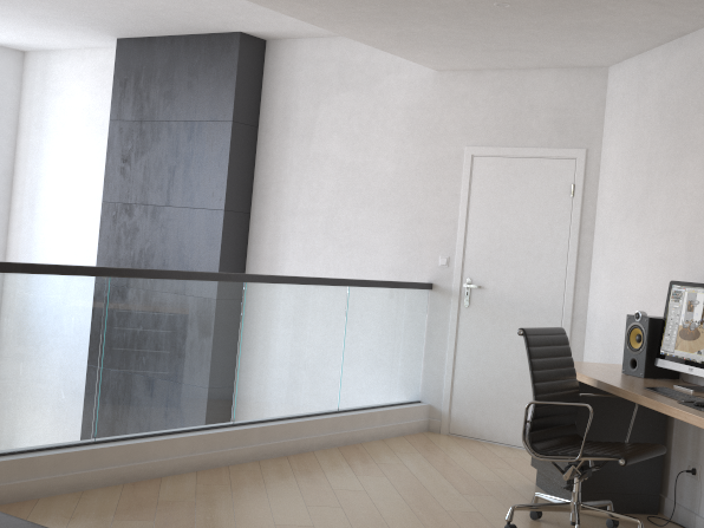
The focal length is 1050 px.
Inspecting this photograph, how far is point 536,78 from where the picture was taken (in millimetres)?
7376

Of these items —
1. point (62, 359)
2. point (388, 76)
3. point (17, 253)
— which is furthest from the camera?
point (17, 253)

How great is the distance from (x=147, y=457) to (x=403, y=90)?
3.71 metres

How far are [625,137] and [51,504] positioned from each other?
4061mm

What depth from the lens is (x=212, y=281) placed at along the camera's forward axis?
19.7ft

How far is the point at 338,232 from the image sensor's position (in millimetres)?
8386

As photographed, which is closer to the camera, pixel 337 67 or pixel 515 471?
pixel 515 471

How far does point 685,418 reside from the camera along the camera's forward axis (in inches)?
168

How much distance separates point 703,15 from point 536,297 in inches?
98.5

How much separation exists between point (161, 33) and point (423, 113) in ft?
8.59

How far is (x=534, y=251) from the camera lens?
7328mm

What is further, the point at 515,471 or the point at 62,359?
the point at 515,471

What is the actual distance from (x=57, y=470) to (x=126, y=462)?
43 cm

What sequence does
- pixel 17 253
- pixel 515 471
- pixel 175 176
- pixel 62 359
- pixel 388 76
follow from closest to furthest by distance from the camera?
pixel 62 359 < pixel 515 471 < pixel 388 76 < pixel 175 176 < pixel 17 253

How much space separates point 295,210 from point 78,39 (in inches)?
113

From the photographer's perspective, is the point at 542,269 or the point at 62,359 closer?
the point at 62,359

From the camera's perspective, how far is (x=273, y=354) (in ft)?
21.3

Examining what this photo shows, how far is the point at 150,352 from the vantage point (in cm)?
569

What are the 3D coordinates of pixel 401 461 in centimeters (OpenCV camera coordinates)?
(31, 124, 659)

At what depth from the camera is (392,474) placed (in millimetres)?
6185

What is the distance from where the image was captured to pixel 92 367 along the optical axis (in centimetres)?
539

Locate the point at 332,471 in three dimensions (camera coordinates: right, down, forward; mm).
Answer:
(-110, 1206, 6127)

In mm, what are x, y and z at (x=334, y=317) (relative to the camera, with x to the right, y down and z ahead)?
(-110, 350, 6943)
